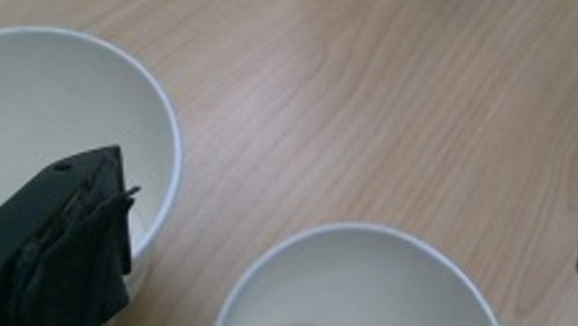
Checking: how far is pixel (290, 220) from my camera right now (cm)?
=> 22.7 cm.
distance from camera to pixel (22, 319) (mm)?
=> Around 65 mm.
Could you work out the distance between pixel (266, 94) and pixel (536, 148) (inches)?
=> I get 5.0 in.
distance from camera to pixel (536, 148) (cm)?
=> Pixel (536, 148) sits about 26.5 cm away.
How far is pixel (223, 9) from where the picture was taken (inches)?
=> 10.5 in or so.
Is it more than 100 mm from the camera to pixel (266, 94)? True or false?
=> true
